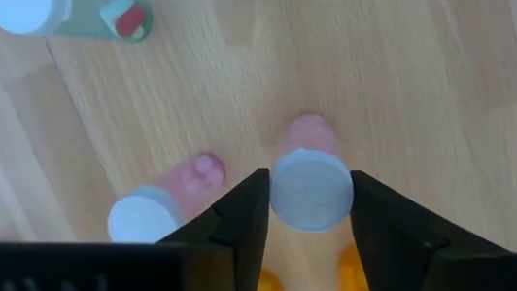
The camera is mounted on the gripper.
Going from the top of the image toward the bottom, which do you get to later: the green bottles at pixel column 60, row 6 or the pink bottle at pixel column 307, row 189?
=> the pink bottle
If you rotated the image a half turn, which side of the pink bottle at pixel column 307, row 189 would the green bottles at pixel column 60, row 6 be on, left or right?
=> right
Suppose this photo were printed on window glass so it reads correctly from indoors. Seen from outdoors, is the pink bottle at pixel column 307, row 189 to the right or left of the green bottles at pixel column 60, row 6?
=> left
